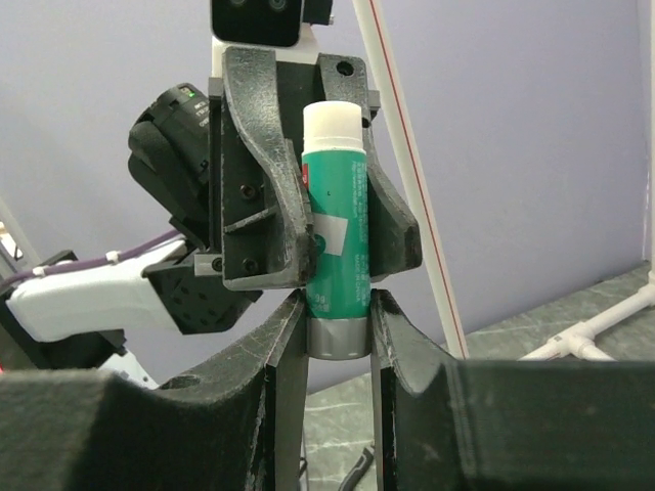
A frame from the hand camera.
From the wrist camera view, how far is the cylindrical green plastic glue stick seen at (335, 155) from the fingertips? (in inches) approx 1.9 inches
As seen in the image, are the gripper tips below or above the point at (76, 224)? In the image, the gripper tips are below the point at (76, 224).
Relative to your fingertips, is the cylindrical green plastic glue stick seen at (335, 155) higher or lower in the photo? In the photo, the cylindrical green plastic glue stick seen at (335, 155) appears higher than the fingertips.
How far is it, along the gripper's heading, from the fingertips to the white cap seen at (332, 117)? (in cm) Around 3.0 centimetres to go.
